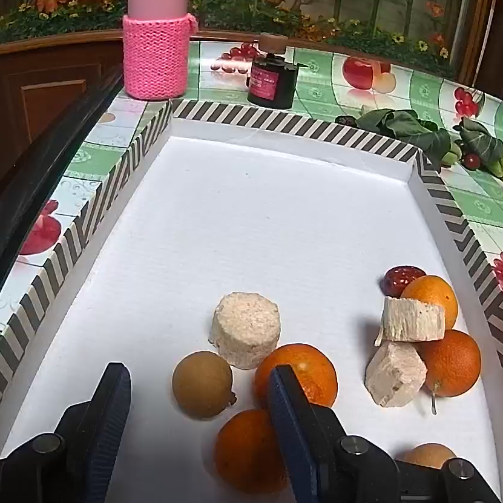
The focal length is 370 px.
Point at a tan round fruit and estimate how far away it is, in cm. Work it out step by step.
Location: (203, 376)
Edge pixels: (197, 352), (208, 418)
Apparent size = √((208 − 197)² + (418 − 352)²) = 67 px
True size ≈ 2.4 cm
Depth = focal length × true size ÷ apparent size = 370 × 2.4 ÷ 67 = 13.3 cm
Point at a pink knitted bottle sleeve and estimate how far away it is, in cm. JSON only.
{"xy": [157, 45], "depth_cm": 32.3}
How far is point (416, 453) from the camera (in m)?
0.11
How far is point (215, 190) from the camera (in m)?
0.24
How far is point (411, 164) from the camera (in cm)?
25.9
